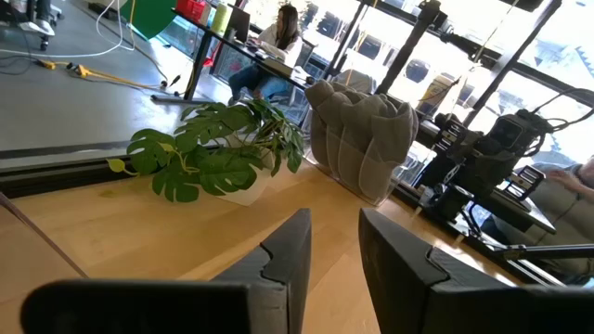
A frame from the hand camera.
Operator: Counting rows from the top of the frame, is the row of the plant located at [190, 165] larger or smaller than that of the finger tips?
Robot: The row number is smaller for the plant located at [190, 165].
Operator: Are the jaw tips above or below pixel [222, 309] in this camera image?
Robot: In the camera image, the jaw tips are above pixel [222, 309].
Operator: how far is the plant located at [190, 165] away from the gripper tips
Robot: Around 262 mm to the plant located at [190, 165].
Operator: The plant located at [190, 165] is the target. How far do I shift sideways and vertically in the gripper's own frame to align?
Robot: Shift 133 mm to the left and 54 mm down.
